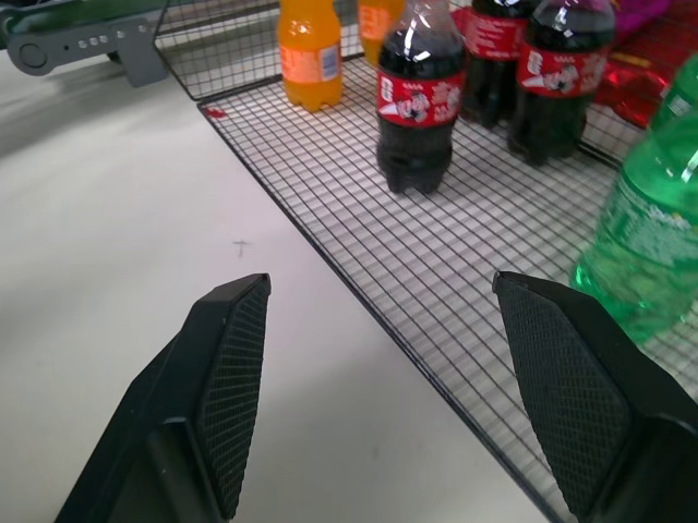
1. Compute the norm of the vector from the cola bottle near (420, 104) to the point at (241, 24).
35.9 centimeters
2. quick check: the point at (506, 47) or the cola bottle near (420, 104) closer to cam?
the cola bottle near (420, 104)
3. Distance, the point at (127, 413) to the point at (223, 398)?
1.4 centimeters
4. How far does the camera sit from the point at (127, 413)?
6.0 centimeters
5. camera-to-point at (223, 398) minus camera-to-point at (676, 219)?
-12.1 centimeters
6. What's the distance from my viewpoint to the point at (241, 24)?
53.7 centimeters
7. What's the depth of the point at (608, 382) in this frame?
6.2 centimeters
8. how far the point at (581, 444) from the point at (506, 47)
35.7 centimeters
